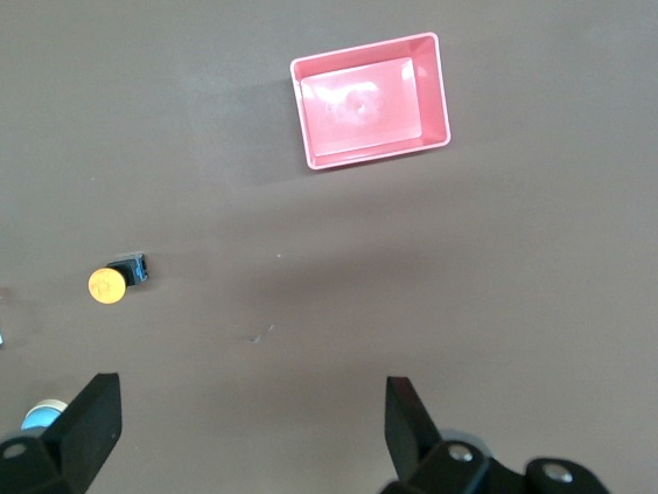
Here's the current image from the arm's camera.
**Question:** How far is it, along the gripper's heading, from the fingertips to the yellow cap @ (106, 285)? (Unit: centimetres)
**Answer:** 30.6 cm

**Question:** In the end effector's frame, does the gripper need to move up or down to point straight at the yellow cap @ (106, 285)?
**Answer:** Down

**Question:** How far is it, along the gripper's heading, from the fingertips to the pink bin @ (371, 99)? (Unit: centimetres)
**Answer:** 36.3 cm

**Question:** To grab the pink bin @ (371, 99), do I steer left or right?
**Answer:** Right

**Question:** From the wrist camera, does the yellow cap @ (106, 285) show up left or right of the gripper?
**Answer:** Left

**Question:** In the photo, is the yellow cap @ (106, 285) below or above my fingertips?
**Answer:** Above

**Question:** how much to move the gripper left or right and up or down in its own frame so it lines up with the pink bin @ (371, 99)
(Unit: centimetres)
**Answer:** Right: 10.9 cm, then up: 15.8 cm

